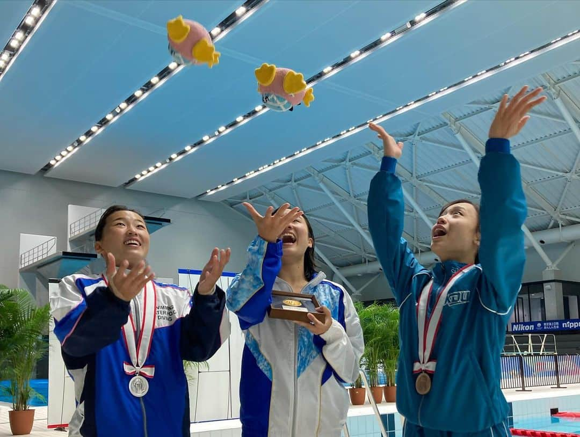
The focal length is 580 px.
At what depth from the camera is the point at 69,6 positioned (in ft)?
37.1

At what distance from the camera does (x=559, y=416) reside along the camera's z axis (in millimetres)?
10281

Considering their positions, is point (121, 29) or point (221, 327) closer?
point (221, 327)

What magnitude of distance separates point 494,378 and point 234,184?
23.0m

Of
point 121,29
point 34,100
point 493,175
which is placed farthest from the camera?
point 34,100

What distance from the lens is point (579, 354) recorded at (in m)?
19.9

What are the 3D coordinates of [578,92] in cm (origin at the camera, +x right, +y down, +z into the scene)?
(876, -385, 1753)

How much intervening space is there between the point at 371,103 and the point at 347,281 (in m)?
18.4

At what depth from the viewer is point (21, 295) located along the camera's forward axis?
10180mm

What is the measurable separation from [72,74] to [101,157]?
7.00 metres

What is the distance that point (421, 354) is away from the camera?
7.70 feet

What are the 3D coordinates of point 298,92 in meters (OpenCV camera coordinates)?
(0.05, -0.67, 3.06)

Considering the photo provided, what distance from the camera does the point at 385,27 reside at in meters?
12.5

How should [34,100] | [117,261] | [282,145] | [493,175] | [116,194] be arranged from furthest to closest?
1. [116,194]
2. [282,145]
3. [34,100]
4. [117,261]
5. [493,175]

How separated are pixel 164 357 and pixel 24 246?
21.6m

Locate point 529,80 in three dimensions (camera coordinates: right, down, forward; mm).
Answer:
(7258, -4195, 17484)

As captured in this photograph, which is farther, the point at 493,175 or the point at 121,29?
the point at 121,29

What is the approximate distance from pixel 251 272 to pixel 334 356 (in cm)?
51

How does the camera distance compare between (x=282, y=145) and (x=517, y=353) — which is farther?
(x=282, y=145)

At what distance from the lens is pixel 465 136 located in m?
20.4

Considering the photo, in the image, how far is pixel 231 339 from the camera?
9.20 m

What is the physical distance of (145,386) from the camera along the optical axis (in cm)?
227

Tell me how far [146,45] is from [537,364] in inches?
478
